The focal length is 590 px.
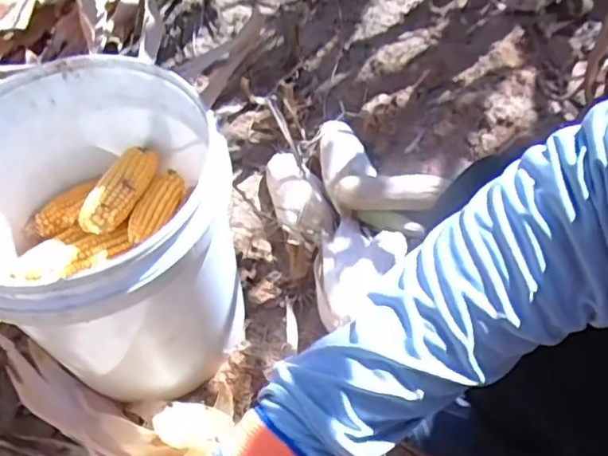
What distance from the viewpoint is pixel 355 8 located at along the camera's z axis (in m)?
1.245

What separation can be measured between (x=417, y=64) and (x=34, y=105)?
72.8 cm

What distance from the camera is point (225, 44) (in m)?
1.195

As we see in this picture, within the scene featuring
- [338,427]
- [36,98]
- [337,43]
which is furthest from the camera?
[337,43]

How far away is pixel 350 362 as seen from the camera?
0.942ft

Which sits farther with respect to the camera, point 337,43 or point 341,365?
point 337,43

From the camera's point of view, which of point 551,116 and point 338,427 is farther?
point 551,116

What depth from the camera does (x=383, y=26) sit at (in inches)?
48.47

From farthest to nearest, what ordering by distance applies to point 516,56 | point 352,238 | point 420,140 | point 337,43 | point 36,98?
point 337,43 > point 516,56 > point 420,140 > point 352,238 > point 36,98

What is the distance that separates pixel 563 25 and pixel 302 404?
1257mm

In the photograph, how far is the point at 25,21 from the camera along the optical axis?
1.072 metres

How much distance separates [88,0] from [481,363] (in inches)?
39.34

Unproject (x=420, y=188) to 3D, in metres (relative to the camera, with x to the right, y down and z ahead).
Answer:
(0.170, -0.057, 0.858)

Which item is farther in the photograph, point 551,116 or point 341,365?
point 551,116

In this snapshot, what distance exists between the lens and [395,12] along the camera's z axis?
1251 millimetres

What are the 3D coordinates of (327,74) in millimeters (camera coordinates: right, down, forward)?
(46, -298, 1146)

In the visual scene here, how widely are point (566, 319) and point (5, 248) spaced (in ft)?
2.023

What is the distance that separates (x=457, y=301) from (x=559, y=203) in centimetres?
6.6

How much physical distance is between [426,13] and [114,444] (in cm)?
101.9

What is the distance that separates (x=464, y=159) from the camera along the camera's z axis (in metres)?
0.969

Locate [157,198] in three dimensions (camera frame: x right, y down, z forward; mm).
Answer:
(-170, -34, 686)

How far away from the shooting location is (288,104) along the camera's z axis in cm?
100.5

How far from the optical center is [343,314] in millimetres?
789
